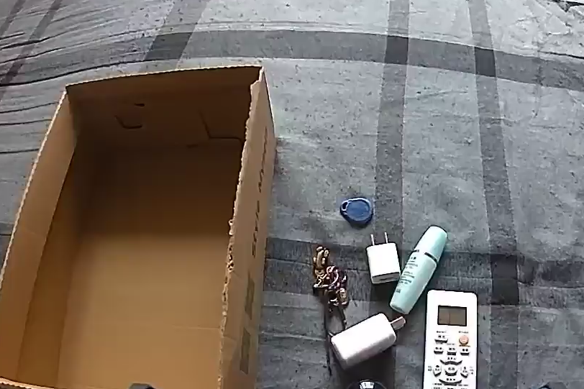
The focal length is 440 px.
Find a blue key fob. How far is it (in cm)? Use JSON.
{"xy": [357, 213], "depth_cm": 43.6}
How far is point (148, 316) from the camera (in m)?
0.398
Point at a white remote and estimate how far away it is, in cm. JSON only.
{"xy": [450, 364], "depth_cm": 37.6}
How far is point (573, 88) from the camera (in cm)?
50.6
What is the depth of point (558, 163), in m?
0.466
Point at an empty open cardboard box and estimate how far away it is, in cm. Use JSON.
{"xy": [35, 221], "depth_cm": 33.2}
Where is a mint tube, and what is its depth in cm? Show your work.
Pixel: (417, 267)
Opposite edges: (398, 311), (440, 227)
Apparent span = sqrt((440 - 398)^2 + (311 - 227)^2) = 94 px
Physical span ≈ 9.1 cm
Distance = focal length * physical span / apparent span = 440 * 9.1 / 94 = 42.6 cm
